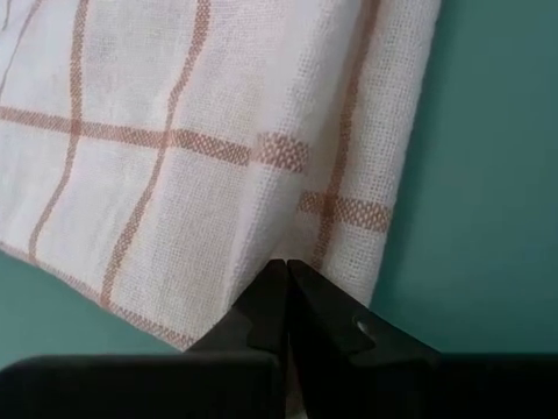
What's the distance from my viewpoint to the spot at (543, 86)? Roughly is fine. around 10 cm
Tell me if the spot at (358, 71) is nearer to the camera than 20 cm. yep
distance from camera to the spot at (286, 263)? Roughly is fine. around 10 cm
